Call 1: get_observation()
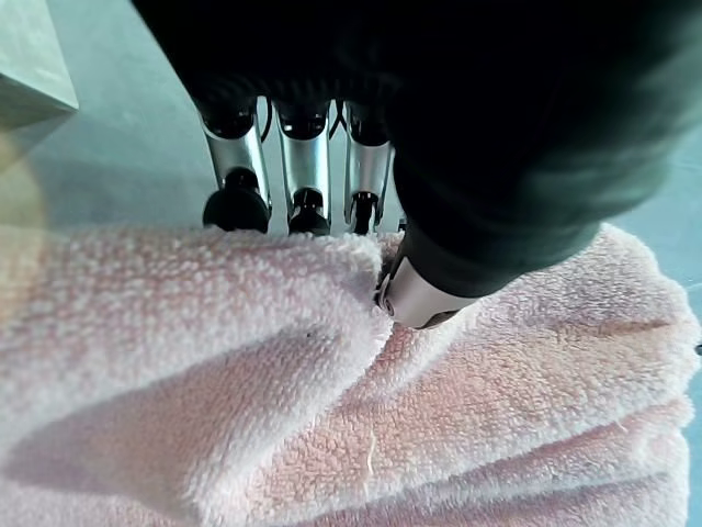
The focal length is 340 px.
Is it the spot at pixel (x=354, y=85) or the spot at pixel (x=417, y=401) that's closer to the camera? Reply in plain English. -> It's the spot at pixel (x=354, y=85).
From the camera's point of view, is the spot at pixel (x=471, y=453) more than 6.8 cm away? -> Yes.
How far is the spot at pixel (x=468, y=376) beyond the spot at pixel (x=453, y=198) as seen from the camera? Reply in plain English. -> That's about 4.8 cm.
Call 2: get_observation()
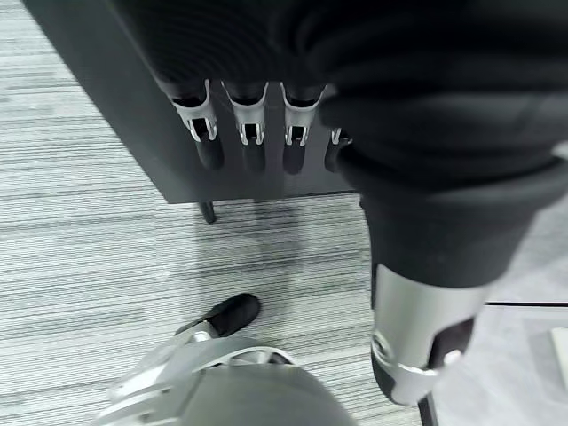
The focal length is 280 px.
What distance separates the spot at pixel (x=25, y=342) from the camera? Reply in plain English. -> The spot at pixel (x=25, y=342) sits about 52.8 cm away.
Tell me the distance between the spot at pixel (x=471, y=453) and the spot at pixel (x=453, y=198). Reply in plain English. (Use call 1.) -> About 8.2 cm apart.
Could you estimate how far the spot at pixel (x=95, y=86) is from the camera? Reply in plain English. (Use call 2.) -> 18.3 cm, roughly.
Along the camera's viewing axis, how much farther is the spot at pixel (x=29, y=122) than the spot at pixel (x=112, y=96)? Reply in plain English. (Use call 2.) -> The spot at pixel (x=29, y=122) is farther by 41.5 cm.
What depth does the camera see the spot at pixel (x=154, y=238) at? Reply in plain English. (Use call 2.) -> It's about 60.0 cm away.
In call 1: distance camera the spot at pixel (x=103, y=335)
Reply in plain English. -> Around 11.2 cm.
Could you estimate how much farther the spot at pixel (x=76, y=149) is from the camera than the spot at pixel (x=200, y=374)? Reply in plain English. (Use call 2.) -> 45.1 cm.
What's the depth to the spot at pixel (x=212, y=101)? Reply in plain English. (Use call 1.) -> It's about 9.3 cm away.
